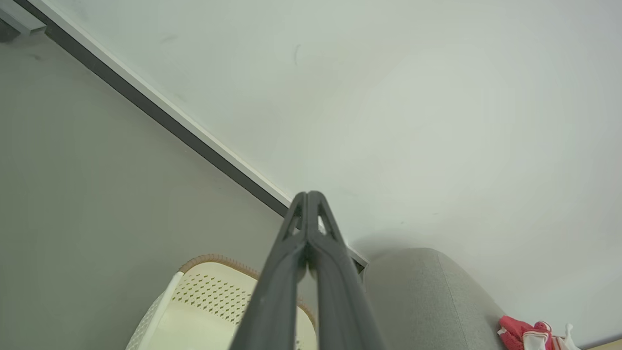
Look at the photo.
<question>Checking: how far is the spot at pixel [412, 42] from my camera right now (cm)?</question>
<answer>It's about 50.7 cm away.</answer>
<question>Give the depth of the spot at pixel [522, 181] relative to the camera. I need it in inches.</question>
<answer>Roughly 27.2 in.</answer>
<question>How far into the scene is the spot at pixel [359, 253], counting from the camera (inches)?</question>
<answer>34.7 in.</answer>
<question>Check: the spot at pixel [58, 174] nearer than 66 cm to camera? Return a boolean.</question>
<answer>True</answer>
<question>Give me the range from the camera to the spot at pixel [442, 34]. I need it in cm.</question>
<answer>Depth: 49.7 cm.</answer>
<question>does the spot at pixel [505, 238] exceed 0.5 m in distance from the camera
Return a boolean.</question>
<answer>True</answer>
